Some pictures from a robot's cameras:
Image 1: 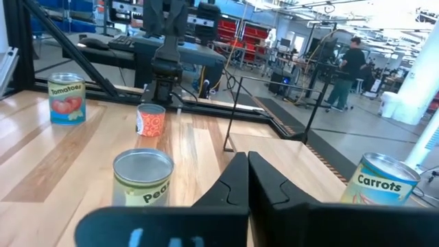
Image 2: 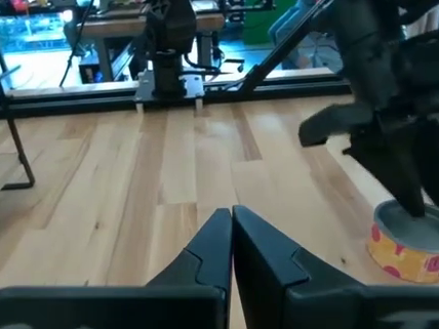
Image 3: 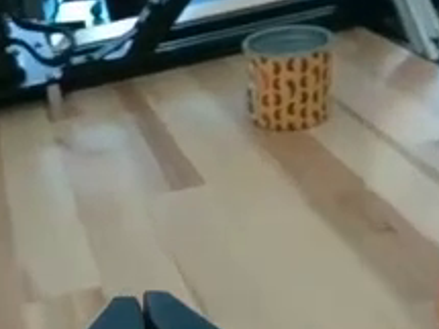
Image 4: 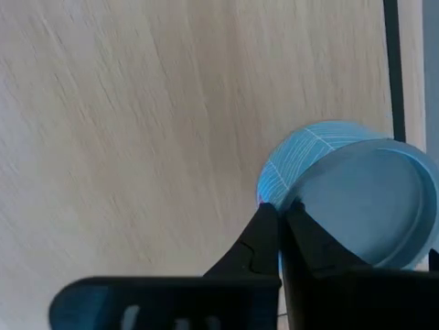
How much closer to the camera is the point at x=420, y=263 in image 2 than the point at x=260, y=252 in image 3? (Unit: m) 0.127 meters
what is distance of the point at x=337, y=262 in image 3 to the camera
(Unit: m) 0.371 meters
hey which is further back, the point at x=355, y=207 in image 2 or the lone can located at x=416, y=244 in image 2 the point at x=355, y=207 in image 2
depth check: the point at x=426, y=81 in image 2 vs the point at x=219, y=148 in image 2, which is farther the point at x=219, y=148 in image 2
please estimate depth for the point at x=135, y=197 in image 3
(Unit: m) 0.441 meters
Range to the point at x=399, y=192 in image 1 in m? 0.278 meters
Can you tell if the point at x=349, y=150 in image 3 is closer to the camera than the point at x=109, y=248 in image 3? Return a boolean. false
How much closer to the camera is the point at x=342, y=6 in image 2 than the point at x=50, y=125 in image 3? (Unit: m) 0.247 meters
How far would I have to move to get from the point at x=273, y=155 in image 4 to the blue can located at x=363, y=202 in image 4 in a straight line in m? 0.044 meters
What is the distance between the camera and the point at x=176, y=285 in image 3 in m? 0.359 meters
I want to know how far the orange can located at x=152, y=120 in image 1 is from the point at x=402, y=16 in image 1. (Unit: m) 5.404 meters
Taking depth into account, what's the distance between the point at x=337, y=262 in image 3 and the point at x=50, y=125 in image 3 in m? 0.285 meters
